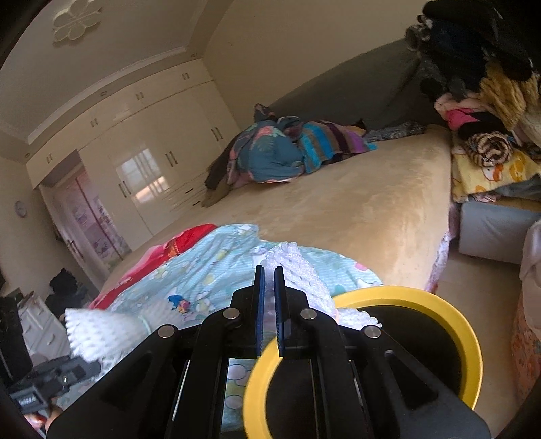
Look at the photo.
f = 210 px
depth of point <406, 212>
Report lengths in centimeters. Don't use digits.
Forty-four centimetres.

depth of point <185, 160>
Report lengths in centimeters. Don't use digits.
Two hundred eighty-three centimetres.

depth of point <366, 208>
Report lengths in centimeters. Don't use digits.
Fifty-two centimetres.

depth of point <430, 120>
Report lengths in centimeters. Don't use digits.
Eighty-seven centimetres.

